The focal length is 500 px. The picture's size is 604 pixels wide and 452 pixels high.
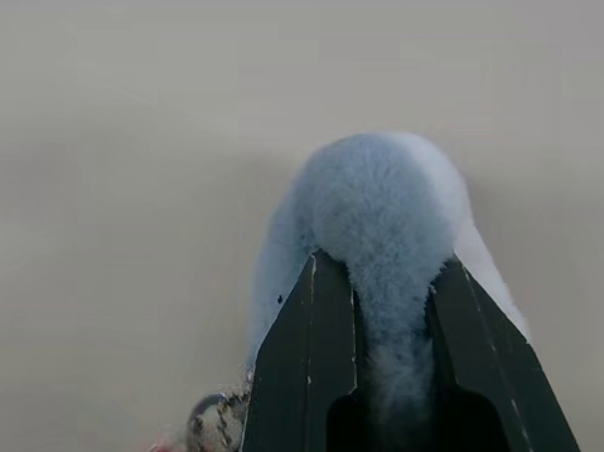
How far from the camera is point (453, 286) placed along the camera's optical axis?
73mm

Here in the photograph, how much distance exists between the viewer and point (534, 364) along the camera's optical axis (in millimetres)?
64

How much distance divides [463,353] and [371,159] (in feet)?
0.115

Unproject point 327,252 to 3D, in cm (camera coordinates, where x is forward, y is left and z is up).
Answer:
(8.1, -0.4, -0.4)

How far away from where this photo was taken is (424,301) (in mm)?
72

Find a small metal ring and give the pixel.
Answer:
(211, 423)

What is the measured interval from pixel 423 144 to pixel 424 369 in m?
0.040

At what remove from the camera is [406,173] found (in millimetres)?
81

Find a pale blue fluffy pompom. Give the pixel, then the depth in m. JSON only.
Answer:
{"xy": [375, 204], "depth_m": 0.078}

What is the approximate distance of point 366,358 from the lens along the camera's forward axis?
0.071 m

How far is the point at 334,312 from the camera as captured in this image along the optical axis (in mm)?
69

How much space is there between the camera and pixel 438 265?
7.5cm

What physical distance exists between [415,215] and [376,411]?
0.029m

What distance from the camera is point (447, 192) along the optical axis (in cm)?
8.3

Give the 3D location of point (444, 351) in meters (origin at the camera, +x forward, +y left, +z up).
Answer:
(0.065, -0.019, -0.016)

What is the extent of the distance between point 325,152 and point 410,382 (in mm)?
45
